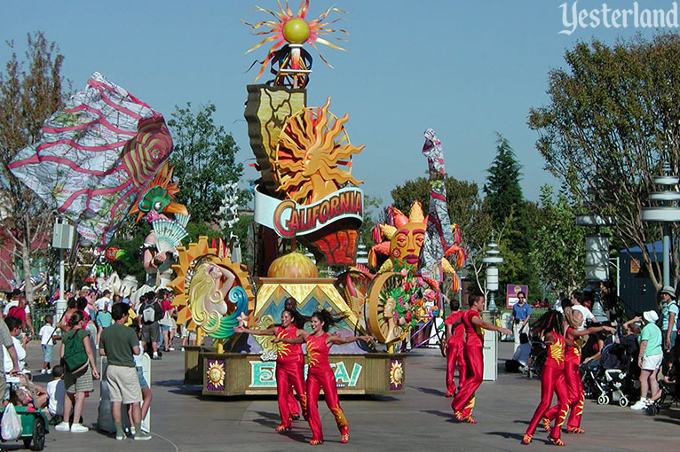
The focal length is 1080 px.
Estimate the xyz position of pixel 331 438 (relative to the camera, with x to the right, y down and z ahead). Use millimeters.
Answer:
(-103, 2587, 13133)

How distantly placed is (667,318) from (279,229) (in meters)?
6.68

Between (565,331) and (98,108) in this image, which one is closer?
(565,331)

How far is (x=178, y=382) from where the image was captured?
20641 millimetres

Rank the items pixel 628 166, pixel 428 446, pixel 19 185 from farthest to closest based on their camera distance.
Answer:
pixel 19 185
pixel 628 166
pixel 428 446

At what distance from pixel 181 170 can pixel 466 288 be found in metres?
22.9

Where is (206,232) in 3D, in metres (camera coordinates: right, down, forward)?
(-7.64, 0.38, 61.69)

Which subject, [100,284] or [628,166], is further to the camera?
[100,284]

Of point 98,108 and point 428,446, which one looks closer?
point 428,446

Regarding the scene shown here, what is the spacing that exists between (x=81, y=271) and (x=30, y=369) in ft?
102

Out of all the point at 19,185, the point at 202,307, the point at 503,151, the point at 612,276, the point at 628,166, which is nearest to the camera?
the point at 202,307

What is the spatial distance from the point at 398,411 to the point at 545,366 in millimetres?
3459

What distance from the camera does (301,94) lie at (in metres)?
19.2

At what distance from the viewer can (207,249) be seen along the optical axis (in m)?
17.7

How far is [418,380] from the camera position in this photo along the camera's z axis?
70.2ft

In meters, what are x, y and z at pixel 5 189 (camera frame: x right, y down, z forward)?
(-11.64, -1.28, 37.59)

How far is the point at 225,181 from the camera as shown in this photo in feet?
220

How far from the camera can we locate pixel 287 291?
17.7 meters

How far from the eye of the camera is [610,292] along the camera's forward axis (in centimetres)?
2192

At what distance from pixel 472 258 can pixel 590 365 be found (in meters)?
46.8

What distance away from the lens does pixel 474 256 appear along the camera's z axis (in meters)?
65.2

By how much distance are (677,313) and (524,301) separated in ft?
32.5

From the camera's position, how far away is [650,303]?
160 ft
